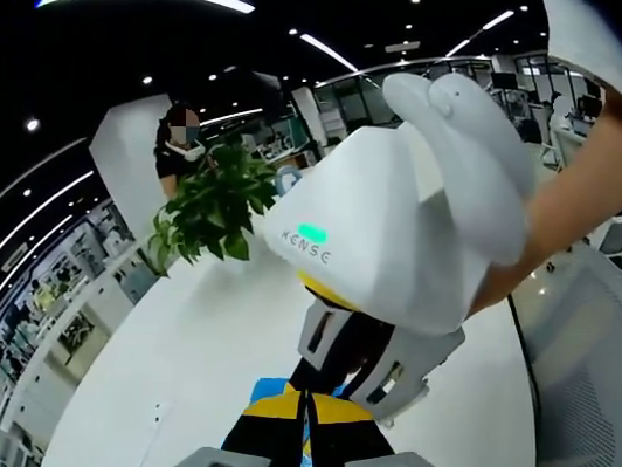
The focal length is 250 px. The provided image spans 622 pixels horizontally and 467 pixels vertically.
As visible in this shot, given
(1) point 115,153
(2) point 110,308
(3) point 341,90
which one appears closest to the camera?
(2) point 110,308

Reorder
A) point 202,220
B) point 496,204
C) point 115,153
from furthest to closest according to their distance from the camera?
point 115,153 > point 202,220 > point 496,204

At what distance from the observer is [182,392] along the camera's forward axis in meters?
0.347

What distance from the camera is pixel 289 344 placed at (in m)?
0.383

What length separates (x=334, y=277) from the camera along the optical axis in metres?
0.057

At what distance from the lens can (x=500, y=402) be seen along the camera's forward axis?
0.170m

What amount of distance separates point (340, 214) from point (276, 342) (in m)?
0.394

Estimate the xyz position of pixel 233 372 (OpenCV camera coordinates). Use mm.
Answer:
(-137, 238, 364)

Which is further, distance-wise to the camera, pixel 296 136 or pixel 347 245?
pixel 296 136

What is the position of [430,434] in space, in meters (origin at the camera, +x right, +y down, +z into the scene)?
(0.136, 0.214, 0.180)

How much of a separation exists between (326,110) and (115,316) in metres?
5.307

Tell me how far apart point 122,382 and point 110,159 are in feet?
9.513

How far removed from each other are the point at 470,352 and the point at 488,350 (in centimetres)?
2.7

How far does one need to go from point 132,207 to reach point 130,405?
2933mm

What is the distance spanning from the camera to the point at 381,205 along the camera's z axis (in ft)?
0.190

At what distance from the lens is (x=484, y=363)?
22.5 centimetres

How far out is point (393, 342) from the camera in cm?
10.2

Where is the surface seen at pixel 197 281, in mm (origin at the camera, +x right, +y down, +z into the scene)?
(-378, 149, 744)

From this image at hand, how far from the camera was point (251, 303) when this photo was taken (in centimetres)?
52.8

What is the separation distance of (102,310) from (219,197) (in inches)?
85.51

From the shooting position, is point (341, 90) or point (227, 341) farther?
point (341, 90)

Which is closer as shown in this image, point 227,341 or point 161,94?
point 227,341

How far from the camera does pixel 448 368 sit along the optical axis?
0.245 meters
